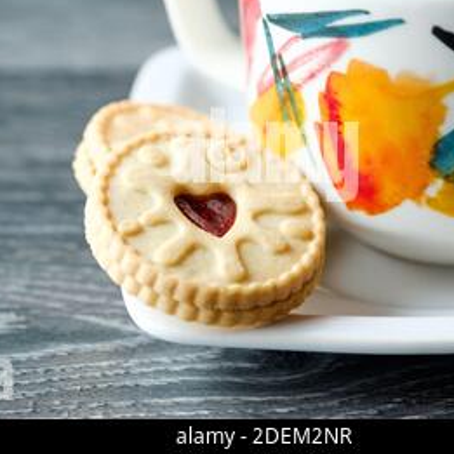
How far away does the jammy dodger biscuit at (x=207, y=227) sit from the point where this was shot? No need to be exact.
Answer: 494 mm
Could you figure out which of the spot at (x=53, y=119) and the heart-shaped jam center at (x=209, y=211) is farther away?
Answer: The spot at (x=53, y=119)
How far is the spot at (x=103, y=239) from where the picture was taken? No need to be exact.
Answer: 483 mm
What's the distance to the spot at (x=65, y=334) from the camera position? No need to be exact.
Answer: 524 mm
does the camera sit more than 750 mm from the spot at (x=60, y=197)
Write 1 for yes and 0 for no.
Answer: 0
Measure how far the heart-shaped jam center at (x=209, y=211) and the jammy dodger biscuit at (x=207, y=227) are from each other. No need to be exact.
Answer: 8 mm
